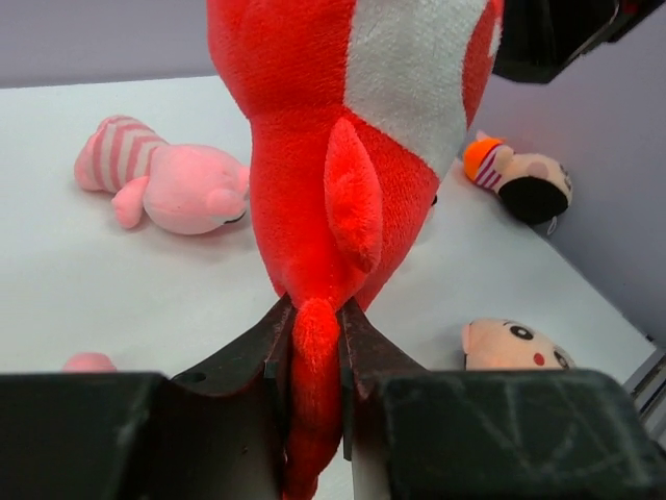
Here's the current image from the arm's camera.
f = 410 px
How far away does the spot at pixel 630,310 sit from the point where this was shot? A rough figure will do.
It's 59 centimetres away.
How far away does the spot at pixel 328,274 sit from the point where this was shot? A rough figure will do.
It's 12 centimetres away.
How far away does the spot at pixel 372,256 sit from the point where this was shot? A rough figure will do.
It's 12 centimetres away.
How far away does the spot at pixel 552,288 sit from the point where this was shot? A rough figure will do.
It's 56 centimetres away.
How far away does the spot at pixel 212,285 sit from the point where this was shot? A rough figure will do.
It's 42 centimetres away.
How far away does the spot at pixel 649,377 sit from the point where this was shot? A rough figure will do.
It's 51 centimetres away.
